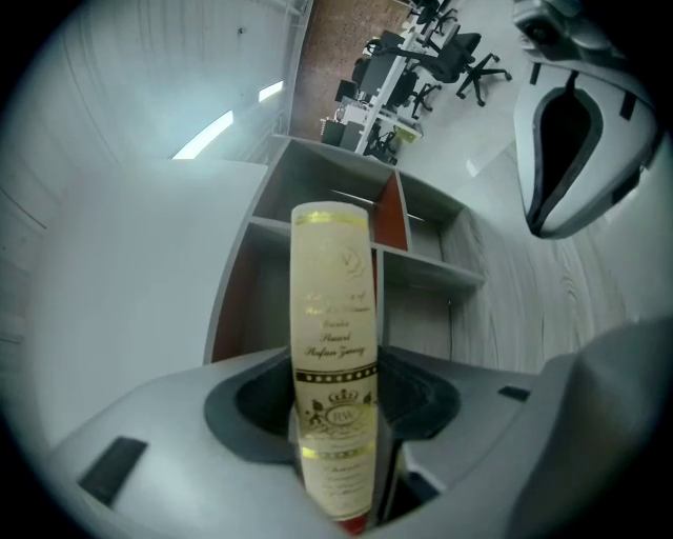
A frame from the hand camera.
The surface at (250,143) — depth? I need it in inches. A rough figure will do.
99in
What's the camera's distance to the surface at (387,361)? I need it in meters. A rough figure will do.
0.07m
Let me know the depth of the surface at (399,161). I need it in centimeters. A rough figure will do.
244cm
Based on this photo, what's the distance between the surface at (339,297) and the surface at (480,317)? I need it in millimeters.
462mm
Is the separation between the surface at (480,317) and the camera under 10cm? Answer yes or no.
No
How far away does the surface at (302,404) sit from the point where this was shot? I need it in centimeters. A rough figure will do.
7cm
